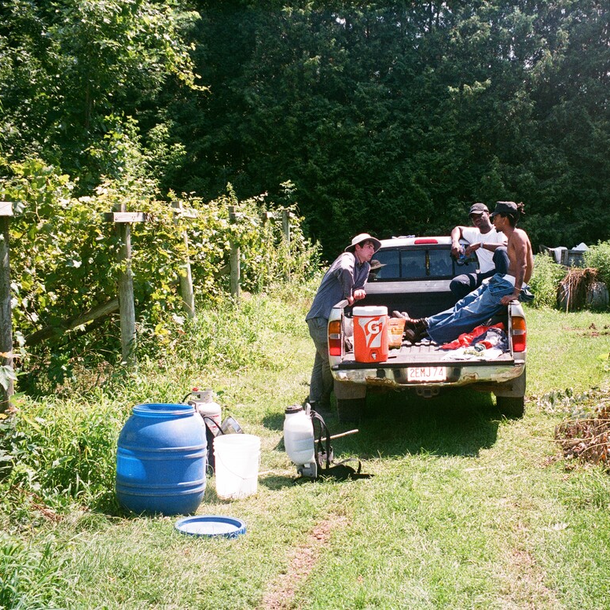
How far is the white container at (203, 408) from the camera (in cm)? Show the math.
Edge pixels: (192, 388), (221, 421)
Physical size ~ 34.2 cm
Size in the image = sqrt((221 - 192)**2 + (421 - 388)**2) = 44 px
Focal length ~ 730 px
Depth = focal length * physical size / size in the image = 730 * 34.2 / 44 = 567.4 cm
